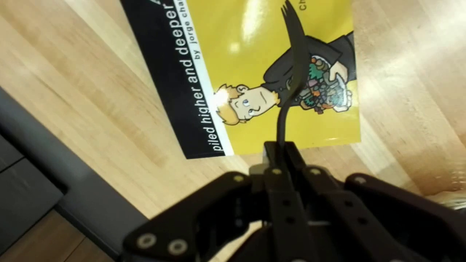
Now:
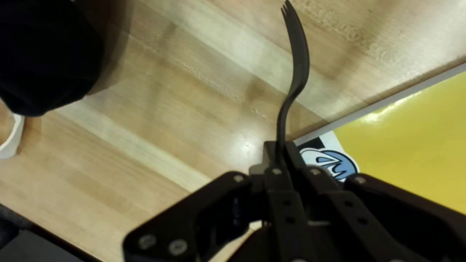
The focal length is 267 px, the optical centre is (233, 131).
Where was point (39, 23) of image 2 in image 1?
out of view
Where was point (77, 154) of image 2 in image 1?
out of view
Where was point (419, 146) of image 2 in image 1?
out of view
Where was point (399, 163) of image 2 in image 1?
out of view
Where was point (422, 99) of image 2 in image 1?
out of view
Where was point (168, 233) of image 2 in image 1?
on the gripper
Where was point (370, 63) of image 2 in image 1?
out of view
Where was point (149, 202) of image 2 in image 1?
out of view
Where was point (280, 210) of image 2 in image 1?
on the gripper
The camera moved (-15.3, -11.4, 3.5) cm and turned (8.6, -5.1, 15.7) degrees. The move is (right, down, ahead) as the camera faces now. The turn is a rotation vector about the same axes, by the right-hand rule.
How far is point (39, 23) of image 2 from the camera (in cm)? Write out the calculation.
In image 1: out of view, so can't triangulate
Estimated depth ≈ 13.9 cm
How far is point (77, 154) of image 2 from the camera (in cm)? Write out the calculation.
In image 1: out of view, so can't triangulate
Estimated depth ≈ 27.0 cm
